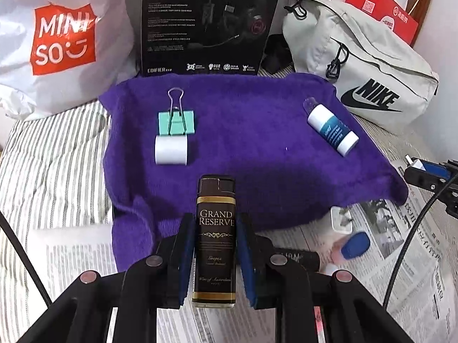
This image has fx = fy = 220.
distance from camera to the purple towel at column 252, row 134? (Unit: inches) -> Close to 10.6 inches.
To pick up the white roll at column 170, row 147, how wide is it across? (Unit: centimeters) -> It's about 3.1 centimeters across.
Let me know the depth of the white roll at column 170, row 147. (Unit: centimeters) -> The camera is 20.3 centimeters from the white roll at column 170, row 147.
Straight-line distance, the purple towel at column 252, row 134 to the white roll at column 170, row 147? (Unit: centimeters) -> It's about 11.3 centimeters.
